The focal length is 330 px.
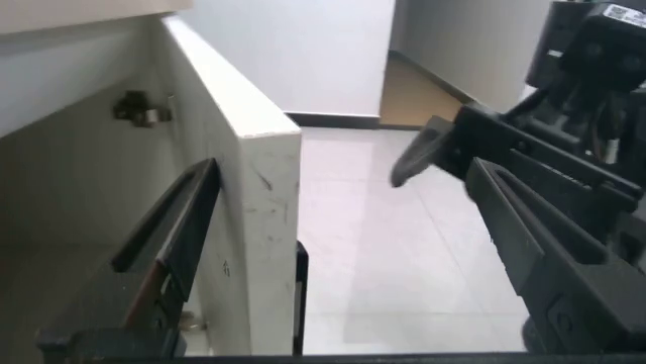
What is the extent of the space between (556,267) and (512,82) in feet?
7.53

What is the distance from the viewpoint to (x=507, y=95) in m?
2.03

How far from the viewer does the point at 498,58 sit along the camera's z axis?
2.10 m

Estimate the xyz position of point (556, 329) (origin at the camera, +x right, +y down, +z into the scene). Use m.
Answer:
(0.057, 0.034, 0.080)

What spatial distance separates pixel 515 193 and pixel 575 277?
0.04 m

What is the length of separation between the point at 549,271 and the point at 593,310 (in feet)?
0.04

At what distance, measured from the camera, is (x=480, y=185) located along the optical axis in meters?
0.12

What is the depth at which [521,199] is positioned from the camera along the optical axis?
0.10 meters

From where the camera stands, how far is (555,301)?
0.259 ft

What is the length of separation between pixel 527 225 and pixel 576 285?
0.02 m

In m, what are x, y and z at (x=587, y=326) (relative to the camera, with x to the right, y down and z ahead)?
(0.057, 0.030, 0.071)

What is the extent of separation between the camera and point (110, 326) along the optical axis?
64 mm

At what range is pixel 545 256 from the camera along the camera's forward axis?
3.22 inches

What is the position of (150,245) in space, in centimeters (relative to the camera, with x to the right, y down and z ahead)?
(-4.4, 1.5, 8.6)

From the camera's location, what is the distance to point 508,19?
2.02 meters

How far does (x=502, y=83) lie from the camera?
2.06 metres

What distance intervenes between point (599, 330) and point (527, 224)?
0.03 metres
